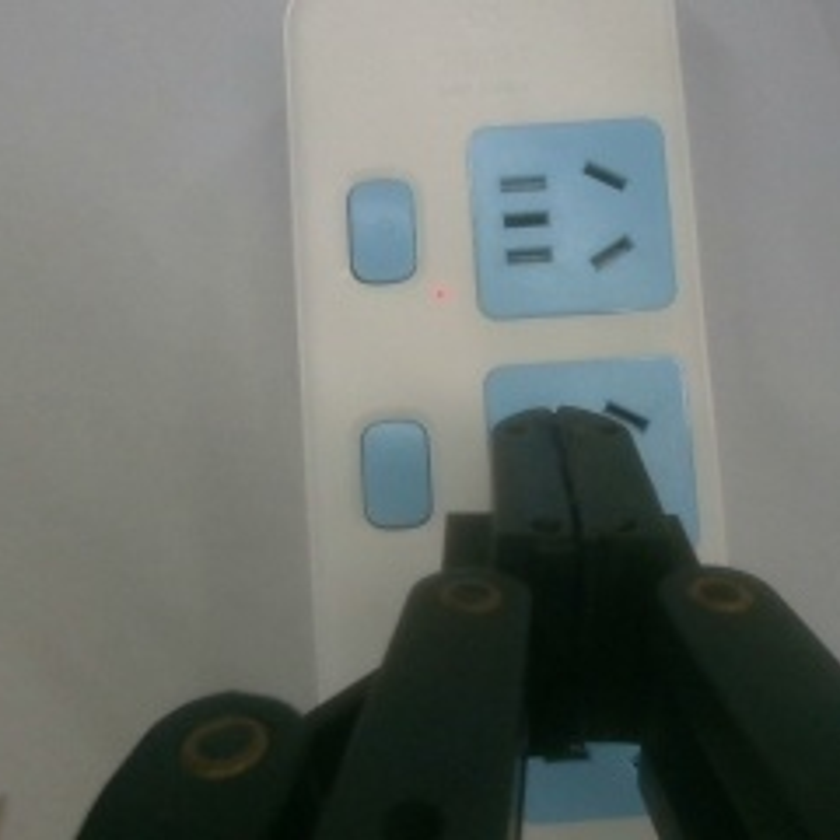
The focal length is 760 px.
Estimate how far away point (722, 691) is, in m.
0.058
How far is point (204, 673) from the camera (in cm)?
15.4
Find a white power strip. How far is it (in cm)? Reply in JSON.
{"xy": [498, 288], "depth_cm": 13.1}
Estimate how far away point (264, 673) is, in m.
0.154
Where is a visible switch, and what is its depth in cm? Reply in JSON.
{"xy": [397, 439], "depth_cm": 12.9}
